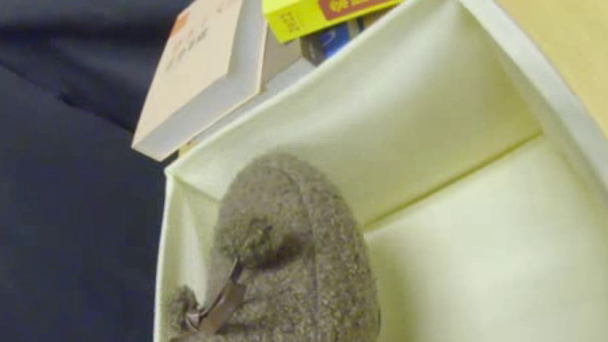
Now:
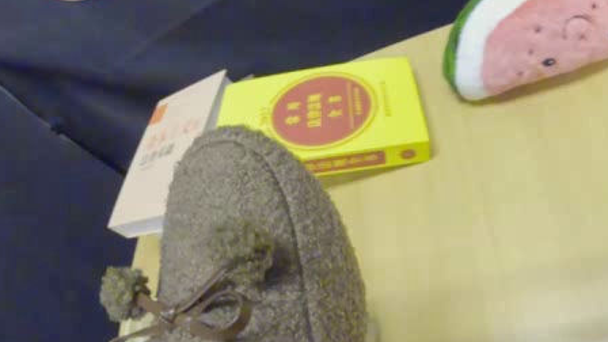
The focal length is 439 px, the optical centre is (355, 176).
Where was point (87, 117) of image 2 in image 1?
[94, 78]
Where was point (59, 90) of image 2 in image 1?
[59, 53]
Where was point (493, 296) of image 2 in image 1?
out of view
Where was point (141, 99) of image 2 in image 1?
[153, 37]
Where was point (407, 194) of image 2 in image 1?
[529, 4]
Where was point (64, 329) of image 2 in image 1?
[103, 338]
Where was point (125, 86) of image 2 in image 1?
[133, 25]
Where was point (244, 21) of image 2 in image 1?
out of view
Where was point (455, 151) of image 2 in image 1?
out of view
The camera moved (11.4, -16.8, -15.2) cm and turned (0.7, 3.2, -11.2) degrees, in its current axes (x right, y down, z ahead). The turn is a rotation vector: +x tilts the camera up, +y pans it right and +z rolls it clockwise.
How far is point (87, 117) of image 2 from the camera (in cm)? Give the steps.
In image 1: (94, 78)
Lens distortion: too large to triangulate
Depth ≈ 92.6 cm
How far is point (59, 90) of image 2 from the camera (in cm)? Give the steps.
In image 1: (59, 53)
Lens distortion: too large to triangulate
Depth ≈ 84.2 cm
